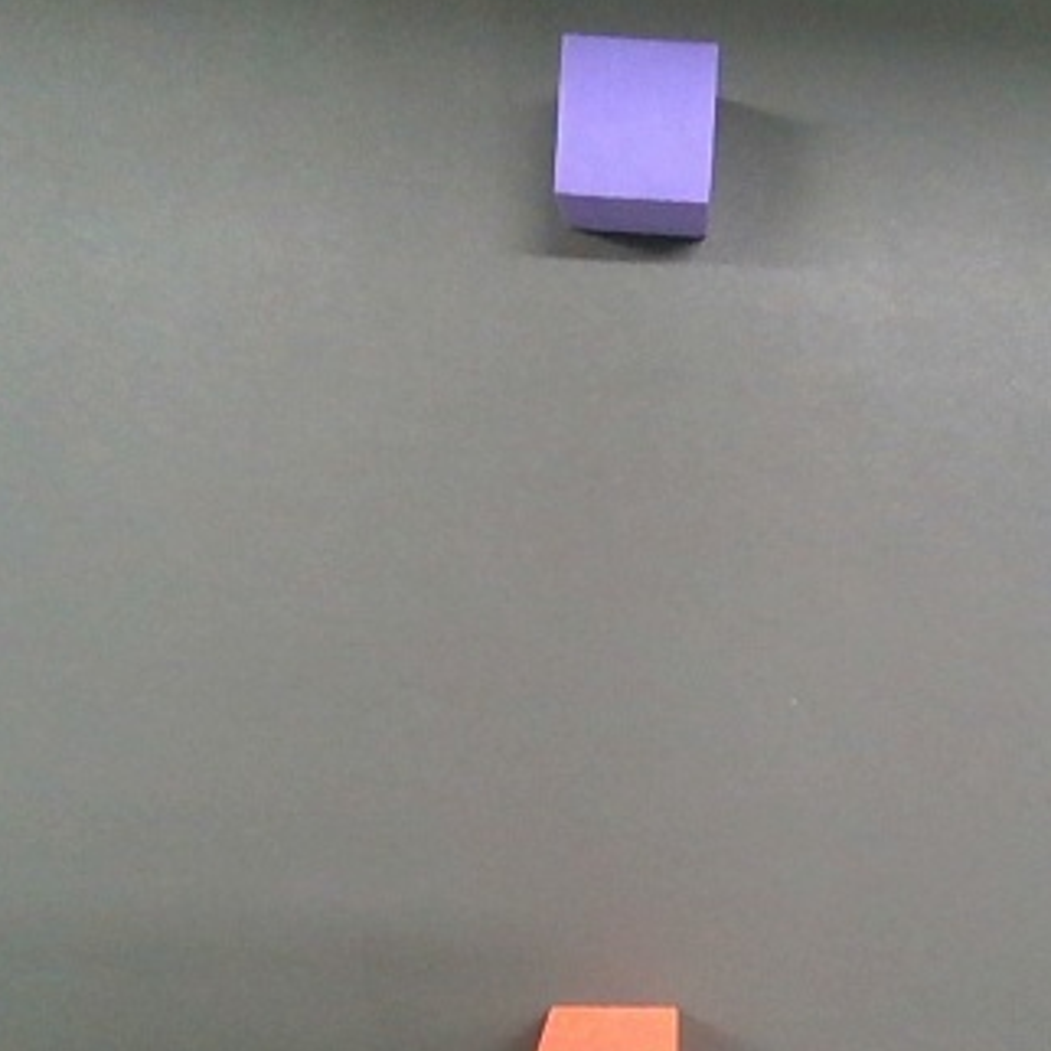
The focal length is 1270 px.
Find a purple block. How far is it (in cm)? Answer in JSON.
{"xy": [634, 93], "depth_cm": 48.3}
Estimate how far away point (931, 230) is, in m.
0.549
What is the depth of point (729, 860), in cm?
58.8
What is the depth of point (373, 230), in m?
0.547
